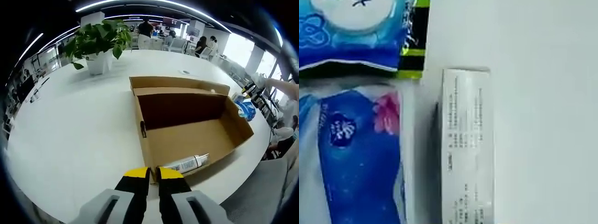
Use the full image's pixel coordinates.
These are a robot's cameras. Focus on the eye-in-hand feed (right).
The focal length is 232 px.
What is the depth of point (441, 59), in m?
0.189
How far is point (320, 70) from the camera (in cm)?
16.3
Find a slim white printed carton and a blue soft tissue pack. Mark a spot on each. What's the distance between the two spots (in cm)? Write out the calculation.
Slim white printed carton: pixel (467, 153), depth ≈ 11.7 cm
Blue soft tissue pack: pixel (339, 186), depth ≈ 10.2 cm
Gap across the image ≈ 6.7 cm
Depth gap = 11.7 - 10.2 = 1.5 cm
Straight-line distance = sqrt(gap across the image^2 + depth gap^2) = sqrt(6.7^2 + 1.5^2) = 6.9 cm
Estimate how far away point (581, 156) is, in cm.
19.8
